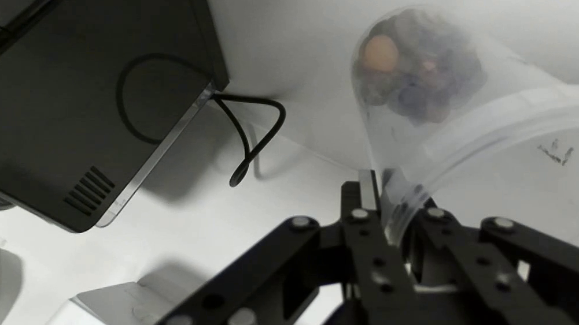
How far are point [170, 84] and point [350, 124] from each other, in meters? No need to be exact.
0.20 m.

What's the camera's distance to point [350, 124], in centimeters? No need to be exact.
44 cm.

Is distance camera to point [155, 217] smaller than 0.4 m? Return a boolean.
False

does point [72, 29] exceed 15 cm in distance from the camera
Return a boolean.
True

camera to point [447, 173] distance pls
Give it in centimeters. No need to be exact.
13 cm.

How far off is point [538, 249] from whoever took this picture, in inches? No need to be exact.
4 in.

